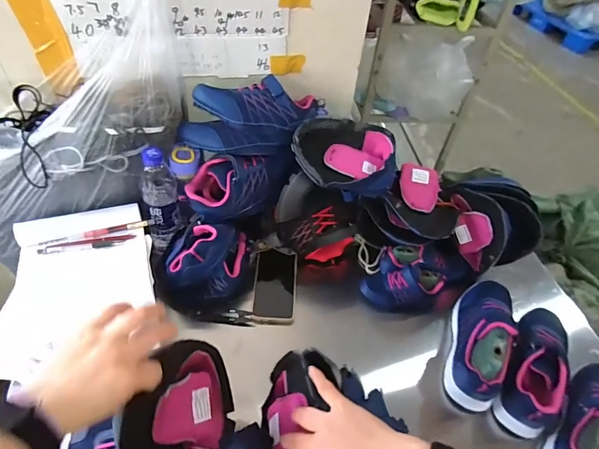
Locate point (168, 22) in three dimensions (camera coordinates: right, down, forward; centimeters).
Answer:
(-19.9, -30.7, 57.9)

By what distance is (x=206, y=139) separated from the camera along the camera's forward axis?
668mm

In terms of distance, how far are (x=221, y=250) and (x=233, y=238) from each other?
0.104 ft

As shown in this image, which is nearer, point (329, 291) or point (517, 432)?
point (517, 432)

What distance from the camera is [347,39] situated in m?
0.681

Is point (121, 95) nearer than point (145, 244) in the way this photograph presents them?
Yes

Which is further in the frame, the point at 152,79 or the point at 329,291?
the point at 329,291

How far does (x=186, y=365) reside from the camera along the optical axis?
0.443m

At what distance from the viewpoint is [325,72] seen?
0.720 metres

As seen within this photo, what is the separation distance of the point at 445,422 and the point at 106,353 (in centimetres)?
55.4

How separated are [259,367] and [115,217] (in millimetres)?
364

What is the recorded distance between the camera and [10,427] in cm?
25.5

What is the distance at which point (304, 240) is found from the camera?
2.384 ft

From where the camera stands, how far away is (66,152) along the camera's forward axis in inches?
23.05

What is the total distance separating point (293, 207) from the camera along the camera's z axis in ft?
2.271

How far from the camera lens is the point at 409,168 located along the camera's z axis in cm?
72.3

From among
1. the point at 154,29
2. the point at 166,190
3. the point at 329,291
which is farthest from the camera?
the point at 329,291

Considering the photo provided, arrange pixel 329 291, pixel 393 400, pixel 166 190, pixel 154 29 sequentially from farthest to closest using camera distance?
pixel 329 291 > pixel 166 190 > pixel 393 400 > pixel 154 29

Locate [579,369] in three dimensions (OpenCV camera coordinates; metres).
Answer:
(0.478, 0.248, 0.647)

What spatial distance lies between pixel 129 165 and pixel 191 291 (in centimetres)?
24.0

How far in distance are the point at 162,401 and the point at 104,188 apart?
0.409m

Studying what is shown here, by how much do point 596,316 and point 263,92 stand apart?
3.615ft

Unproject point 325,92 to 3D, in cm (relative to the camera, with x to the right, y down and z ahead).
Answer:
(5.0, -25.9, 74.9)
